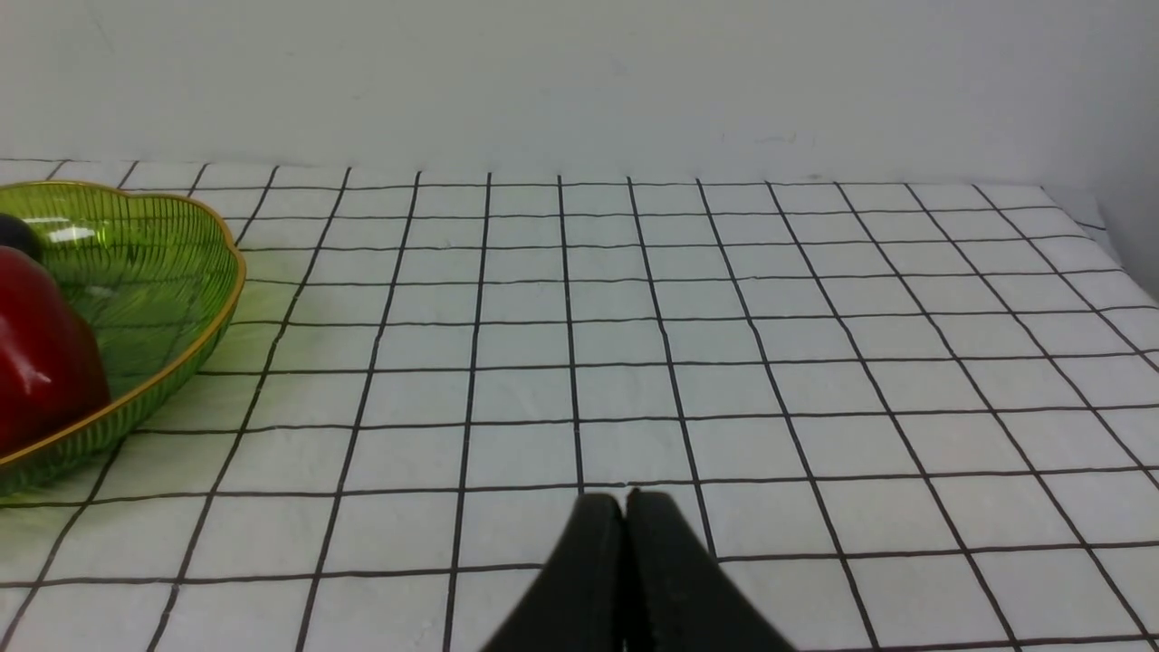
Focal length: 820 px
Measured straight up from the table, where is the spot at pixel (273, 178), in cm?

Roughly 0.0 cm.

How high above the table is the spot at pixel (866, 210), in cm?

Roughly 0.0 cm.

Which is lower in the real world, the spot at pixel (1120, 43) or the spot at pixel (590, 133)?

The spot at pixel (590, 133).

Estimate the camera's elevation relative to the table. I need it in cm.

Roughly 23.6 cm.

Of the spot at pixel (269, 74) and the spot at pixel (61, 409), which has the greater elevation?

The spot at pixel (269, 74).

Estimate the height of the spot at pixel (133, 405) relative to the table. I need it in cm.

Roughly 3.2 cm.

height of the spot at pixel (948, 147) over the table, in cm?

Roughly 2.6 cm.

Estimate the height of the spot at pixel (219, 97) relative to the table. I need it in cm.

Roughly 4.6 cm.

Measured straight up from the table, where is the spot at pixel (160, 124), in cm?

Roughly 2.6 cm.

